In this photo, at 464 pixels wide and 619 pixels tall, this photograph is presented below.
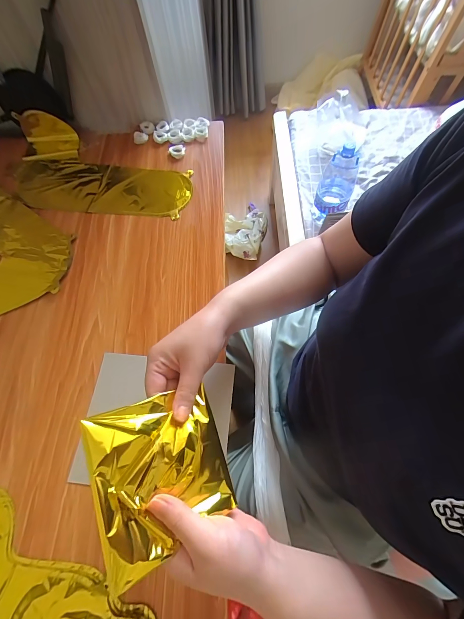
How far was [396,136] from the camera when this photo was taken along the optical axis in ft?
3.296

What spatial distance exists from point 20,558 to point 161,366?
27.8 centimetres

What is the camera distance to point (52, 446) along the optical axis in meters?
0.360

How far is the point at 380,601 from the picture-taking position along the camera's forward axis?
0.270 m

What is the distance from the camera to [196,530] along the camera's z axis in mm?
222

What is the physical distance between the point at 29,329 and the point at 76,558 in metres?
0.305

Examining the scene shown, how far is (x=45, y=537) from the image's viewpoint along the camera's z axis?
32.0 cm

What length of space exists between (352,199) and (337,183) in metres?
0.090

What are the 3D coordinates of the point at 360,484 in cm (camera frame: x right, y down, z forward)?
(12.6, 17.1, 27.1)

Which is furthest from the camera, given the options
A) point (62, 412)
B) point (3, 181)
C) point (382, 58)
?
point (382, 58)

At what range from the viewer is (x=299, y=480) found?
0.510m

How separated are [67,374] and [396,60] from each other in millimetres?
1684

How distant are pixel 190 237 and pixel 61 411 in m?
0.325

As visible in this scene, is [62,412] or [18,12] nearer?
[62,412]

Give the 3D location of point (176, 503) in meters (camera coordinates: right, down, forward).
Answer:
(-0.047, 0.164, 0.233)

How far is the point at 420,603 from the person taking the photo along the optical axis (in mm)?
285

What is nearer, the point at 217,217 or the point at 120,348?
the point at 120,348

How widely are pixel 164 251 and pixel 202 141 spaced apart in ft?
0.923

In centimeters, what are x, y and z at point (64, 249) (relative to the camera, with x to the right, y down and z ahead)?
(-28.8, -10.2, 47.5)

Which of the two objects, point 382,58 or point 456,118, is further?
point 382,58

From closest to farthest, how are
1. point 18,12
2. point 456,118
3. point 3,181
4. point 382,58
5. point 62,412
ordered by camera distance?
point 456,118
point 62,412
point 18,12
point 3,181
point 382,58

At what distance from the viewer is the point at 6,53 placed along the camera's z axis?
49.0cm

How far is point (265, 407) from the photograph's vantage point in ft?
1.895
